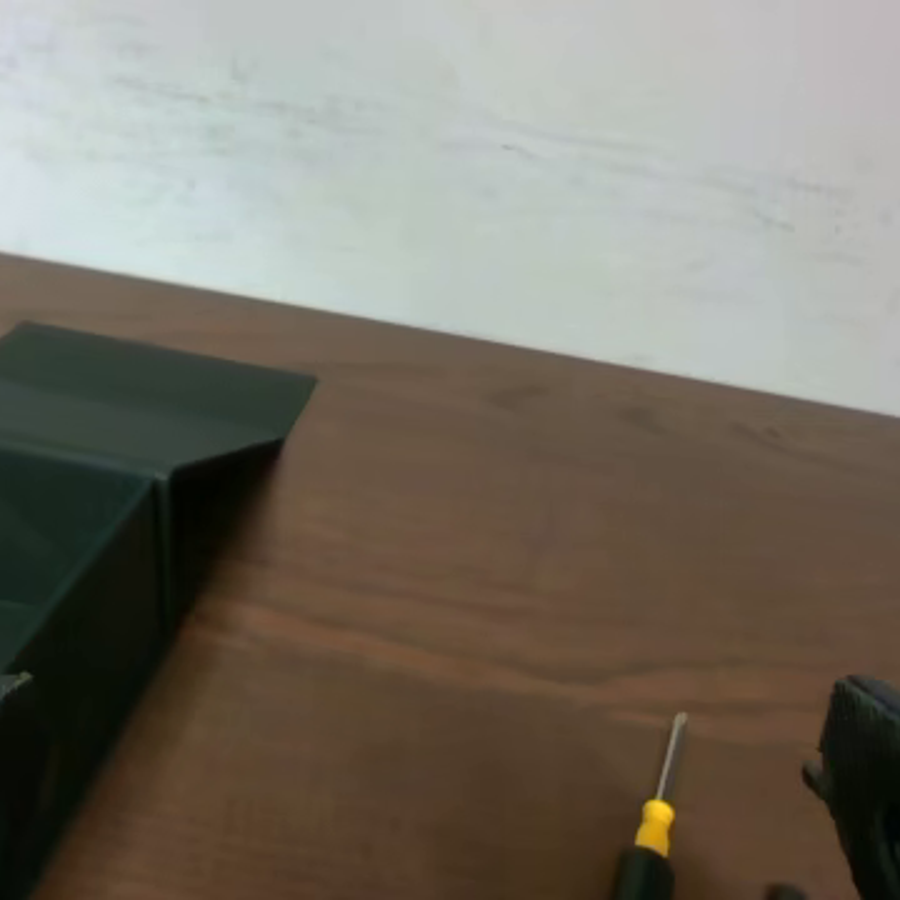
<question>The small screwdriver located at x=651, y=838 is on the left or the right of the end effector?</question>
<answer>I'd say right.</answer>
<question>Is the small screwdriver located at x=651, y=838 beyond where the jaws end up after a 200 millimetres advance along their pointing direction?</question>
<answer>Nope.</answer>
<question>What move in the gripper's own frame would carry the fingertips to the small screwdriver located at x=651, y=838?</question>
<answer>The gripper should go 73 millimetres to the right, 157 millimetres down and 117 millimetres forward.</answer>
